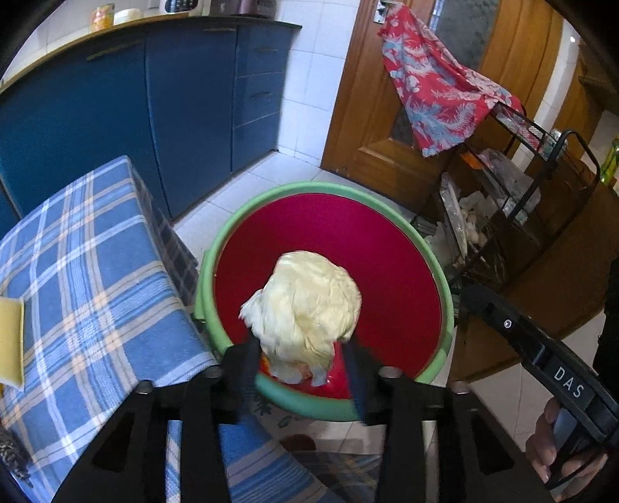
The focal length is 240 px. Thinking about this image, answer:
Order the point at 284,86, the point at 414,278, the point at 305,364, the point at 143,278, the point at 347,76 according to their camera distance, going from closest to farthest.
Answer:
the point at 305,364
the point at 143,278
the point at 414,278
the point at 347,76
the point at 284,86

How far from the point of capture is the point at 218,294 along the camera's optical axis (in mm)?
195

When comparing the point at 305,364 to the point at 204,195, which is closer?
the point at 305,364

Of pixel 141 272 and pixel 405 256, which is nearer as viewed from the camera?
pixel 141 272

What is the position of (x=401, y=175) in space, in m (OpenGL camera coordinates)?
(0.485, 0.439, -1.063)

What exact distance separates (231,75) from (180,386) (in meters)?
0.988

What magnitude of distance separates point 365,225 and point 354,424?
1.771 feet

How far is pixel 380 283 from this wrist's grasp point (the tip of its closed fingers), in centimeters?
21.6

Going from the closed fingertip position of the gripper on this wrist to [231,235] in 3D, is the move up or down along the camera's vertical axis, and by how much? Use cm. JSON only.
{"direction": "up", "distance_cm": 6.2}

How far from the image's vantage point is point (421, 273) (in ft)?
0.834

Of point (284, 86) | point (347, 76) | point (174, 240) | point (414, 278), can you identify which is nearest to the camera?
point (414, 278)

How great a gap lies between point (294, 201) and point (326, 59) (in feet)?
3.405

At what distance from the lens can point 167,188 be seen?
0.728 m

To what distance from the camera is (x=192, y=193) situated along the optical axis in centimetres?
87.7

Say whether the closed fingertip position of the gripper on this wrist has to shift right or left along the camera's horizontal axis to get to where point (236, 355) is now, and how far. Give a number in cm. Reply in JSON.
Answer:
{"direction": "left", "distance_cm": 2.7}

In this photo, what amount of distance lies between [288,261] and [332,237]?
0.691 ft

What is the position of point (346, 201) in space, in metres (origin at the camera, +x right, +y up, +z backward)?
(0.052, 0.076, -0.280)

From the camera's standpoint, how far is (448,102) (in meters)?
0.505

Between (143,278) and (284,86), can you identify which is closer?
(143,278)

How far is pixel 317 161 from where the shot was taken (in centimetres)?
126.5

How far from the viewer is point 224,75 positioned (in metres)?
0.631

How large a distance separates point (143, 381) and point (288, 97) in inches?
52.59

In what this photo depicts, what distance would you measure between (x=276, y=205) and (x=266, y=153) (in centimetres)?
118.1

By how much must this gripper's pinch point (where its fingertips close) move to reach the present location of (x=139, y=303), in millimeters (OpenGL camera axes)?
(-119, 6, -11)

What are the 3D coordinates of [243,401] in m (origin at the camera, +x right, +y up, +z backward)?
(-0.020, -0.046, -0.068)

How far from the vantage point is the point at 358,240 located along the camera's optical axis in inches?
12.30

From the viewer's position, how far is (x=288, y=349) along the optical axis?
9.9 cm
